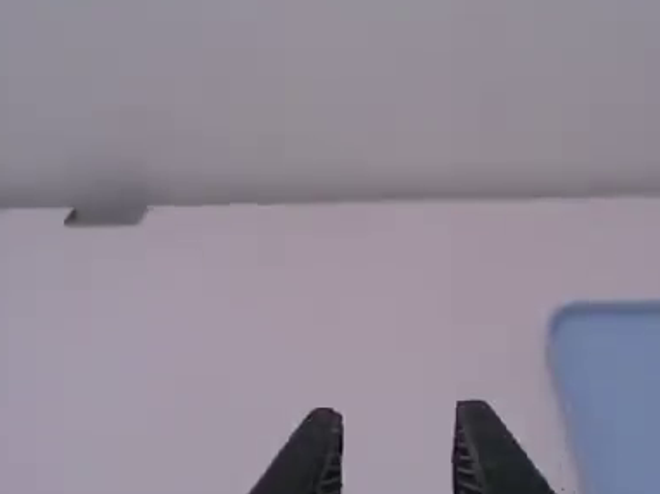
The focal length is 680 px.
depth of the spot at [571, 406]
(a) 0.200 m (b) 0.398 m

b

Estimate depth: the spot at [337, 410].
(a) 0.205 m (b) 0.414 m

b

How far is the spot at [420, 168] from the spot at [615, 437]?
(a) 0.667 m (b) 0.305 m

b

